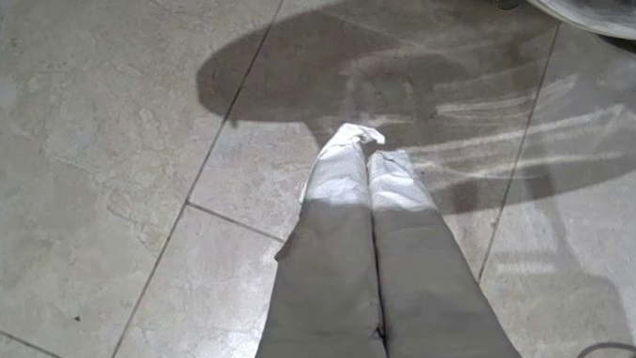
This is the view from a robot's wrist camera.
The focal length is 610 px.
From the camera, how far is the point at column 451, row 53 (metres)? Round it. about 0.75 m
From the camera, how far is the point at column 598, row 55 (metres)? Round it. about 0.76 m
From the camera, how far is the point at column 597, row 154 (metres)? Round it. about 0.72 m
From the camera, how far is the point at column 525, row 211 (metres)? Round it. about 0.69 m
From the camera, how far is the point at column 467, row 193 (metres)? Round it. about 0.70 m
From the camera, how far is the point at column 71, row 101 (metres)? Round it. about 0.71 m
